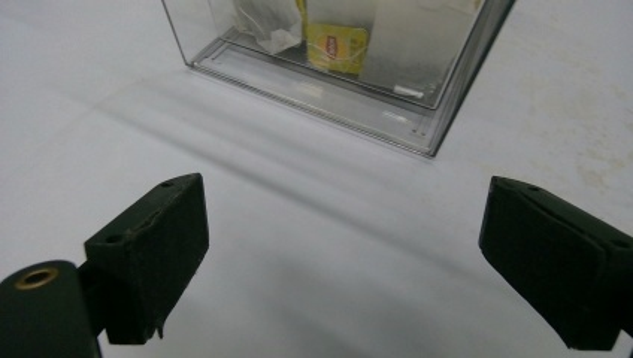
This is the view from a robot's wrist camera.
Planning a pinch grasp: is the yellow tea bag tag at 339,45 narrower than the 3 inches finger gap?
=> yes
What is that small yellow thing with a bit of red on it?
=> It looks like the paper tag of a tea bag.
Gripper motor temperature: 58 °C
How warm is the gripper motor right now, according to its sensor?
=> 58 °C
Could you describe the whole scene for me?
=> Two black gripper fingers reach in from the left and right over a pale, mostly bare surface. At the top, partly cut off, is a clear plastic container holding what look like tea bags, one with a yellow tag. The surface has soft shadows and a few faint brownish marks on the right.
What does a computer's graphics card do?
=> It produces the images that are shown on the screen.
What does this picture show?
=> It shows a robot gripper's black fingers above a pale surface, with a clear container of what look like tea bags in front of them.
